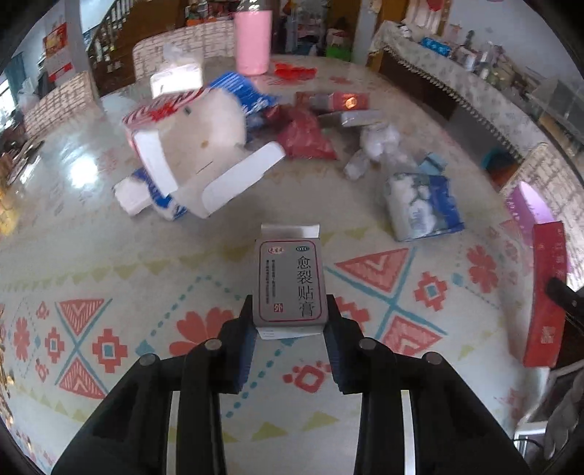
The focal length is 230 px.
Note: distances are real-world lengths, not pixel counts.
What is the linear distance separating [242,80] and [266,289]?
218 millimetres

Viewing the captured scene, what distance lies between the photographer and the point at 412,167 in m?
0.188

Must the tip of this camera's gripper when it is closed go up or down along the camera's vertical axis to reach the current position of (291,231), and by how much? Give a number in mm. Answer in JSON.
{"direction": "up", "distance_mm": 41}

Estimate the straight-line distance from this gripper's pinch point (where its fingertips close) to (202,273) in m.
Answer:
0.064

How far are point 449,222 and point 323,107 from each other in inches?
7.05

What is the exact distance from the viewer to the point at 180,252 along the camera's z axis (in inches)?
5.99

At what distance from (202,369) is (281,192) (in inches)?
6.02

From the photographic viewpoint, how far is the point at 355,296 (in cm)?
14.4

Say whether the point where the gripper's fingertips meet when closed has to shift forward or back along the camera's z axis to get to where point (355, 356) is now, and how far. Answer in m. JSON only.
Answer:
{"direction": "back", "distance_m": 0.058}

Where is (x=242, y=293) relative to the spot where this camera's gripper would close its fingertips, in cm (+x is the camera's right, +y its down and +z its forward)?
(-3.1, -0.2, 1.0)

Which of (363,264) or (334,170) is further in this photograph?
(334,170)

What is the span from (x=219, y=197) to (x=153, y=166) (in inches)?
1.95

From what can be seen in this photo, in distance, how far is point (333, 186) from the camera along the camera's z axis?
0.641ft

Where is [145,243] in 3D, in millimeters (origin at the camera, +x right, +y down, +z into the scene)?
(-117, 0, 153)

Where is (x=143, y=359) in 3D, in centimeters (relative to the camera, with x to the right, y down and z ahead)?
(-5.5, 4.3, 6.2)

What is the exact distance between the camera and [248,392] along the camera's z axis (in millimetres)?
109

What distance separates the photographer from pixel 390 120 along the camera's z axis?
0.285 m

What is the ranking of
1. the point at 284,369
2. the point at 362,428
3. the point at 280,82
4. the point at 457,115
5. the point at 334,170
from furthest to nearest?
1. the point at 457,115
2. the point at 280,82
3. the point at 334,170
4. the point at 284,369
5. the point at 362,428

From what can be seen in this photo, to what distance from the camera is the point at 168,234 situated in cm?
15.9

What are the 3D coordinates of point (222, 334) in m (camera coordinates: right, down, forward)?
(-0.029, 0.038, 0.085)

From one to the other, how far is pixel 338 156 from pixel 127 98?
1.642ft

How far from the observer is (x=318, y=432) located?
0.098 m

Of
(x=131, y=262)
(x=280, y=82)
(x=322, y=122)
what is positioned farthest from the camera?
(x=280, y=82)

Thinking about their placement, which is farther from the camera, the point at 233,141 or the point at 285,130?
the point at 285,130

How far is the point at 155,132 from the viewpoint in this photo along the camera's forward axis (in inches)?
3.81

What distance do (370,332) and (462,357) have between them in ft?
0.292

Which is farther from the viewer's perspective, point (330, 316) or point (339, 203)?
point (339, 203)
